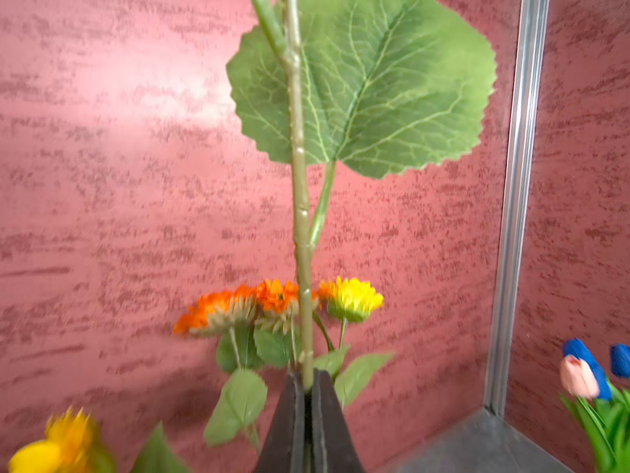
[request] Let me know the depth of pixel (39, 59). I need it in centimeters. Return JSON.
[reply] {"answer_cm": 24.2}
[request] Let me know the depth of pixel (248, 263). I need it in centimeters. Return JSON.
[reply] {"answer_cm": 36.9}
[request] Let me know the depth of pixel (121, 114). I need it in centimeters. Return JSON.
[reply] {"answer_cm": 27.6}
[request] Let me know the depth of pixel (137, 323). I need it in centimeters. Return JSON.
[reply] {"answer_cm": 31.8}
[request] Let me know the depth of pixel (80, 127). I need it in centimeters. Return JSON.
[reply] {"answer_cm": 26.3}
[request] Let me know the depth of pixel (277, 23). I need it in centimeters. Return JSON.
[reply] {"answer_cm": 7.1}
